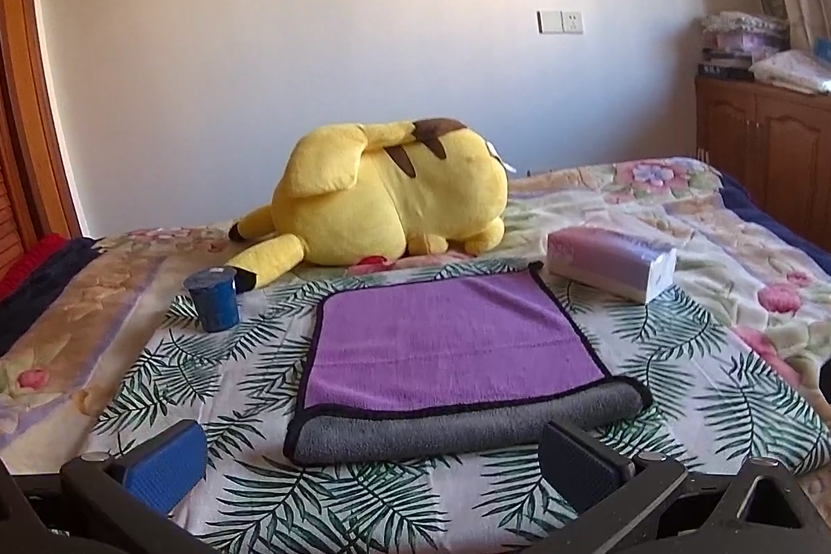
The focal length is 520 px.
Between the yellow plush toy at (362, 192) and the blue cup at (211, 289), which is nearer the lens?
The blue cup.

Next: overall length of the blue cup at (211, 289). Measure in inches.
About 3.1 in.

